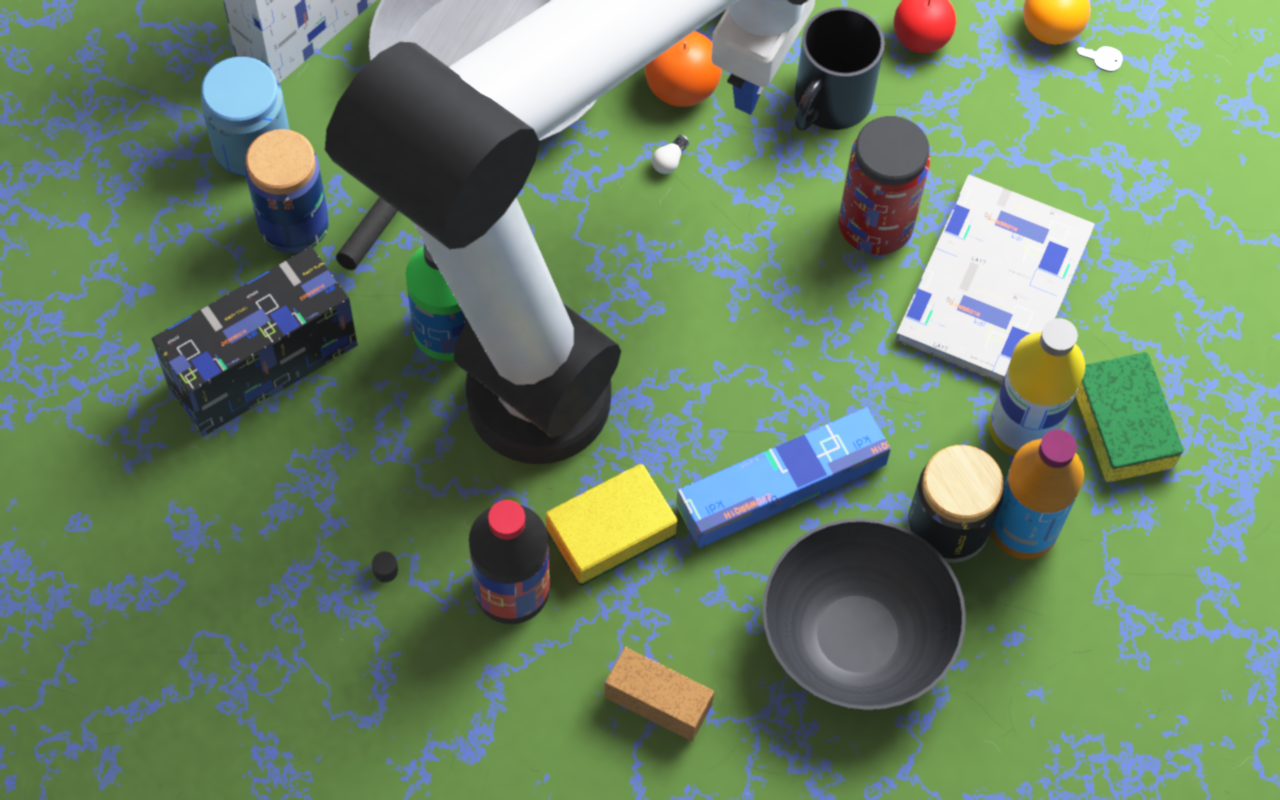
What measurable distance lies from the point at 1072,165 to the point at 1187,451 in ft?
1.033

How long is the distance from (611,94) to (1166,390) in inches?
23.88

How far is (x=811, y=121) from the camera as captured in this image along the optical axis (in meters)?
2.374

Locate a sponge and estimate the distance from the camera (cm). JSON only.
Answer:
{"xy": [611, 524], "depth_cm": 217.7}

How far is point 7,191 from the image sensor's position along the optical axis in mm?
2351

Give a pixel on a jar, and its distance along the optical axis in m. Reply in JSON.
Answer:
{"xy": [240, 108], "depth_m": 2.276}

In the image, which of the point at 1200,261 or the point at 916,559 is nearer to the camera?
the point at 916,559

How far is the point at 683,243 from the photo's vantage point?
2.344 meters

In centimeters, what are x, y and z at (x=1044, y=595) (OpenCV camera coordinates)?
(36.1, 17.5, 219.8)

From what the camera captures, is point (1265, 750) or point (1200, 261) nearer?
point (1265, 750)

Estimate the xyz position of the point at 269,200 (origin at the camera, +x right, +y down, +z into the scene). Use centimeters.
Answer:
(-33.7, -18.1, 223.6)

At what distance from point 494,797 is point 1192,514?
2.235 feet

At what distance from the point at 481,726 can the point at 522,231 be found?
0.494 metres

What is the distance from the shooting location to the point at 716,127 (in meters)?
2.400

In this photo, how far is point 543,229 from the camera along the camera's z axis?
2347 mm

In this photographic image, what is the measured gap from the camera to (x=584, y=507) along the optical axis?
2183mm

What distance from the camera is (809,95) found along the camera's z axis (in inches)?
91.43

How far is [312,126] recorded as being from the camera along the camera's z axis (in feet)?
7.841
